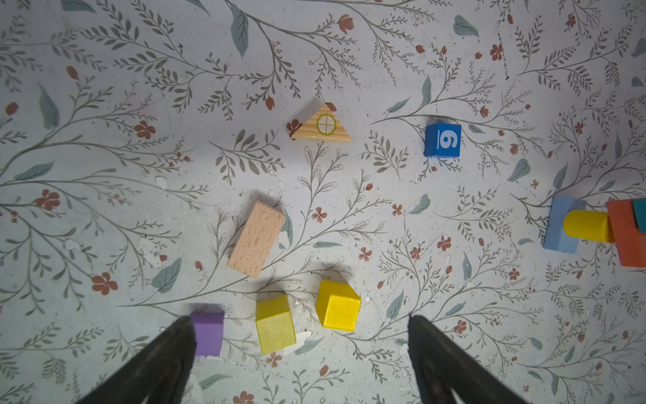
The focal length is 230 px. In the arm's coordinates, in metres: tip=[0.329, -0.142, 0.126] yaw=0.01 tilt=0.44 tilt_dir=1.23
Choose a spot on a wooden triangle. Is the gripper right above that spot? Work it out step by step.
Wooden triangle: at (324, 128)
Where the gripper would land: (281, 248)
Gap right in the picture ≈ 0.038 m
Gap up in the picture ≈ 0.105 m
Picture right, in the arm's axes = (cos(yaw), sin(yaw)) = (cos(0.01), sin(0.01)) = (1.000, 0.010)
Picture up, in the arm's axes = (-sin(yaw), cos(yaw)) = (-0.010, 1.000)
Move = gap right × picture right + gap up × picture up = 0.038 × (1.000, 0.010) + 0.105 × (-0.010, 1.000) = (0.037, 0.105) m
Target = tip + move = (0.329, -0.142) + (0.037, 0.105) = (0.366, -0.037) m
Length of the move = √(0.037² + 0.105²) = 0.111 m
Lined up (within 0.02 m)? 0.111 ≥ 0.02, so no
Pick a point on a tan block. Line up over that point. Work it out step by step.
Tan block: at (261, 230)
Where the gripper would land: (281, 248)
Gap right in the picture ≈ -0.019 m
Gap up in the picture ≈ 0.019 m
Picture right, in the arm's axes = (cos(yaw), sin(yaw)) = (cos(0.01), sin(0.01)) = (1.000, 0.010)
Picture up, in the arm's axes = (-sin(yaw), cos(yaw)) = (-0.010, 1.000)
Move = gap right × picture right + gap up × picture up = -0.019 × (1.000, 0.010) + 0.019 × (-0.010, 1.000) = (-0.019, 0.019) m
Target = tip + move = (0.329, -0.142) + (-0.019, 0.019) = (0.310, -0.123) m
Length of the move = √((-0.019)² + 0.019²) = 0.027 m
Already lined up (within 0.02 m)? 0.027 ≥ 0.02, so no
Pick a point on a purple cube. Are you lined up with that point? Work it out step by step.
Purple cube: at (207, 322)
Where the gripper would land: (281, 248)
Gap right in the picture ≈ -0.066 m
Gap up in the picture ≈ -0.054 m
Picture right, in the arm's axes = (cos(yaw), sin(yaw)) = (cos(0.01), sin(0.01)) = (1.000, 0.010)
Picture up, in the arm's axes = (-sin(yaw), cos(yaw)) = (-0.010, 1.000)
Move = gap right × picture right + gap up × picture up = -0.066 × (1.000, 0.010) + (-0.054) × (-0.010, 1.000) = (-0.065, -0.055) m
Target = tip + move = (0.329, -0.142) + (-0.065, -0.055) = (0.264, -0.197) m
Length of the move = √((-0.065)² + (-0.055)²) = 0.085 m
Lined up (within 0.02 m)? 0.085 ≥ 0.02, so no
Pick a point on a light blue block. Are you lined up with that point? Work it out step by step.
Light blue block: at (557, 241)
Where the gripper would land: (281, 248)
Gap right in the picture ≈ 0.319 m
Gap up in the picture ≈ -0.006 m, after correcting for the viewing angle (in raw pixels, the point is above the landing spot)
Picture right, in the arm's axes = (cos(yaw), sin(yaw)) = (cos(0.01), sin(0.01)) = (1.000, 0.010)
Picture up, in the arm's axes = (-sin(yaw), cos(yaw)) = (-0.010, 1.000)
Move = gap right × picture right + gap up × picture up = 0.319 × (1.000, 0.010) + (-0.006) × (-0.010, 1.000) = (0.319, -0.003) m
Target = tip + move = (0.329, -0.142) + (0.319, -0.003) = (0.648, -0.145) m
Length of the move = √(0.319² + (-0.003)²) = 0.319 m
Lined up (within 0.02 m)? 0.319 ≥ 0.02, so no
